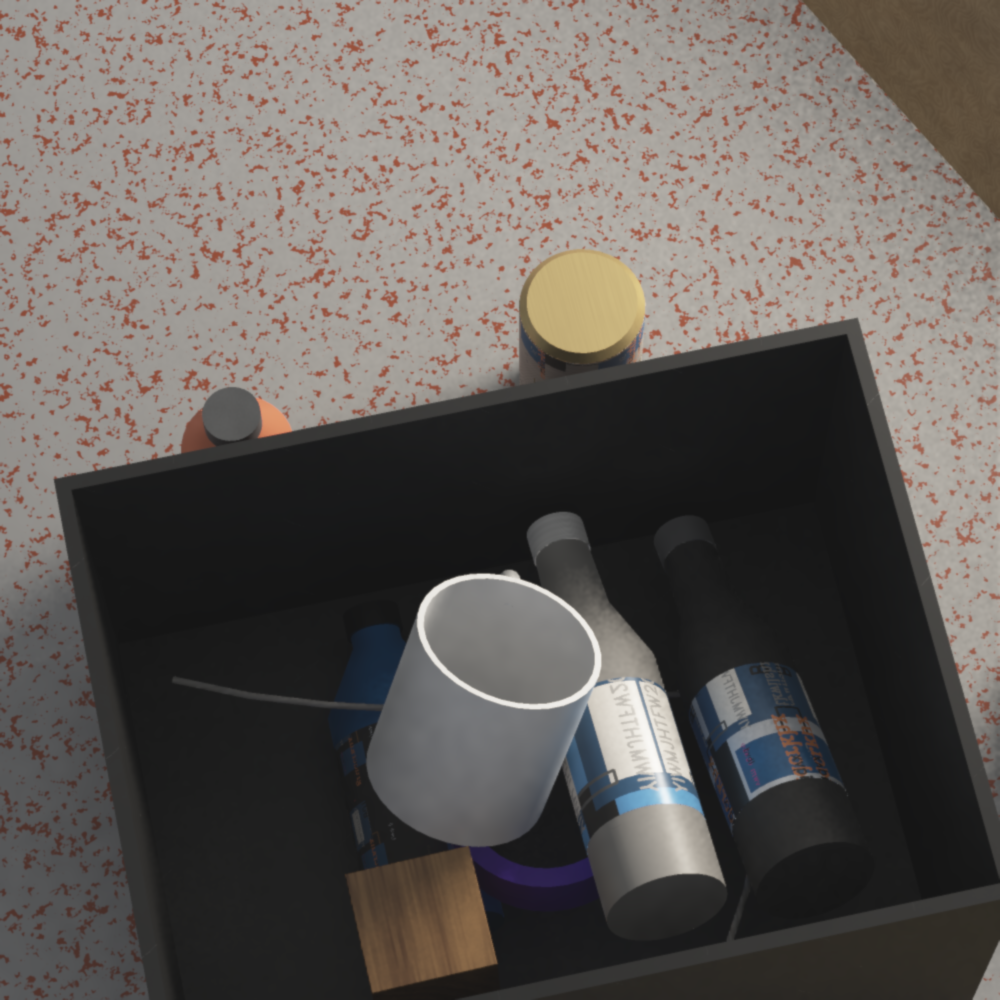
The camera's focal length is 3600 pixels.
Operator: How far is the mug @ (470, 737) from me, looking through this camera? (in centimetres)
Robot: 171
Operator: Let me know the depth of the cube @ (424, 928). (in centimetres)
Robot: 174
Operator: How much distance separates the camera from the bottle @ (629, 763)? (in centimetres)
Robot: 175
Operator: Where along the depth axis is the surface at (403, 366), counting from the camera? (in centimetres)
Robot: 200
Operator: How far is the surface at (130, 187) from me, looking through this camera? (in centimetres)
Robot: 204
Operator: Depth comparison between the surface at (165, 2) and the surface at (514, 611): which is farther?
Robot: surface at (165, 2)
